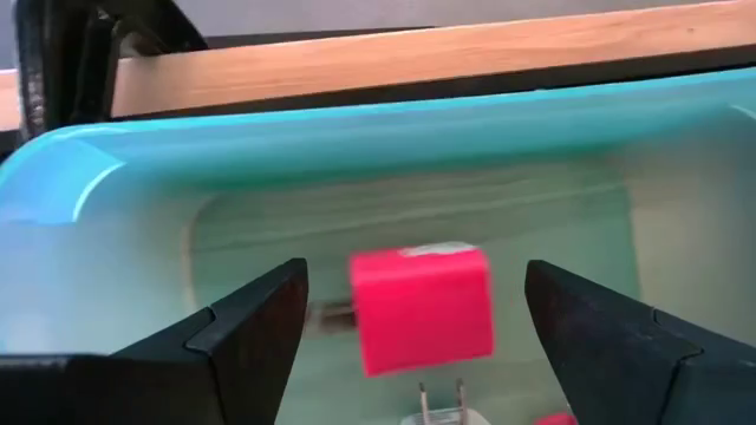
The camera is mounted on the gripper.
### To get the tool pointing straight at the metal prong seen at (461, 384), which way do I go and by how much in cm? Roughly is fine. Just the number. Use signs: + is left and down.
-2, 5

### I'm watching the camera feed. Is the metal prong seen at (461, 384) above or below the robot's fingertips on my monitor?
below

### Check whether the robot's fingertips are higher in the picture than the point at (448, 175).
no

